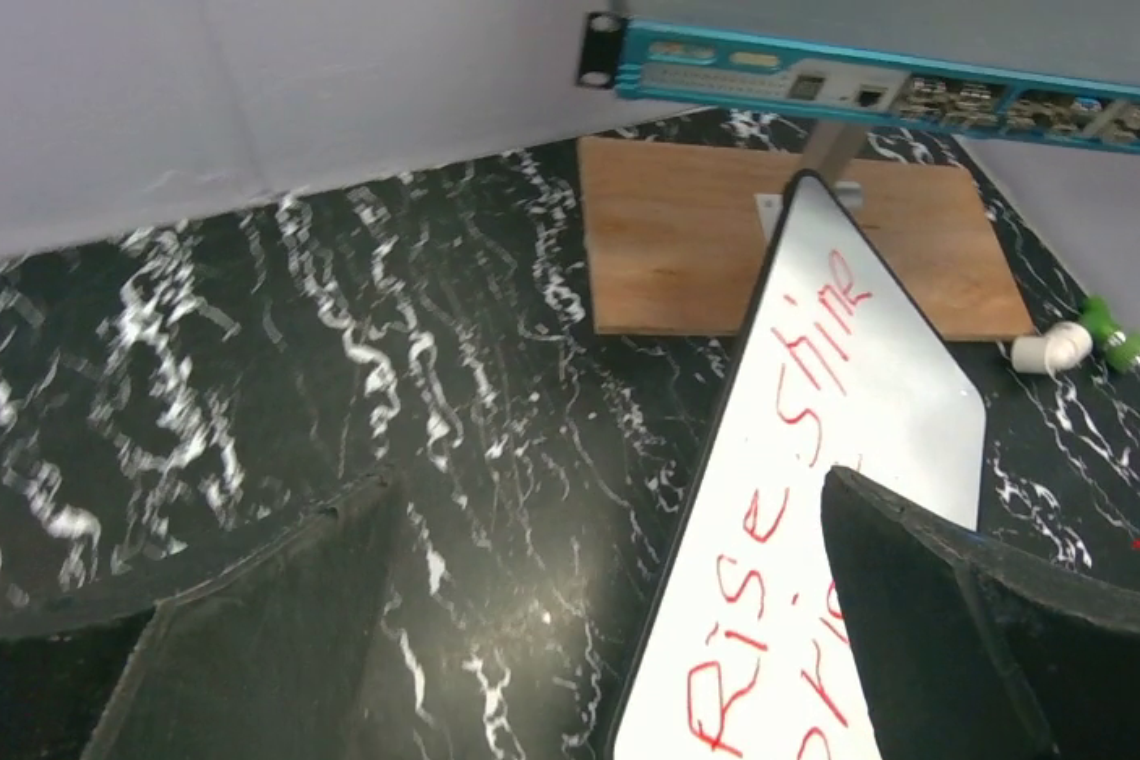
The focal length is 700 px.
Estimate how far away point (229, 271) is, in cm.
56.5
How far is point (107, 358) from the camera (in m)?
0.51
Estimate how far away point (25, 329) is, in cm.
51.2
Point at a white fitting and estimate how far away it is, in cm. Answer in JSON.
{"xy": [1058, 345], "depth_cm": 64.8}
